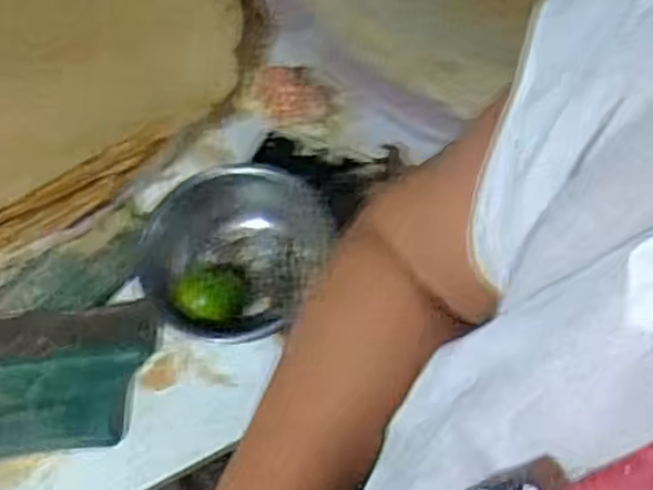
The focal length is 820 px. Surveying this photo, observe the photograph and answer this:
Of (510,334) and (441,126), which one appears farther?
(441,126)

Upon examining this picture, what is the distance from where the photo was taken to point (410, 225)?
0.382m

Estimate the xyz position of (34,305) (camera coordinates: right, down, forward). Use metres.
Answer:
(-0.258, 0.053, 0.702)

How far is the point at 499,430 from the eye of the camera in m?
0.246

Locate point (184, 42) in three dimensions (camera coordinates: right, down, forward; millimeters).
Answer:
(-145, -206, 834)

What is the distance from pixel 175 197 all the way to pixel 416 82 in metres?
0.287

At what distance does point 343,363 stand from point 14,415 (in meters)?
0.365

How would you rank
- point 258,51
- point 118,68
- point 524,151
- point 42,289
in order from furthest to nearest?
point 258,51
point 118,68
point 42,289
point 524,151

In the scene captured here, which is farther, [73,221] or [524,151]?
[73,221]

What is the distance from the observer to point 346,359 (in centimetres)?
38.6

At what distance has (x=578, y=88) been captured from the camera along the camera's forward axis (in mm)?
265

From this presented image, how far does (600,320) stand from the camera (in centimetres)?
21.9

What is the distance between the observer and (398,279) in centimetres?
38.9

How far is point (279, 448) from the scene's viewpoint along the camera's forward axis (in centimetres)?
36.1

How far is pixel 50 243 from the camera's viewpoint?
71.7 centimetres

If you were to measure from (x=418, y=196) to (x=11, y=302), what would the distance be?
45.9cm

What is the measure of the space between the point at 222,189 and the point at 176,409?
20.1 cm

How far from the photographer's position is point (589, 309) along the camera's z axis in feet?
0.725

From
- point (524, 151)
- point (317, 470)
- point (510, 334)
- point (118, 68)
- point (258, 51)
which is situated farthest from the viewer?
point (258, 51)

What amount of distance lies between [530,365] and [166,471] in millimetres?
458

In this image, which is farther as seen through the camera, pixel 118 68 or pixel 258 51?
pixel 258 51

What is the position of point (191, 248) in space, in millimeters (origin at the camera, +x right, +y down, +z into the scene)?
(-124, 3, 738)

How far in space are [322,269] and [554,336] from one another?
50.0 cm
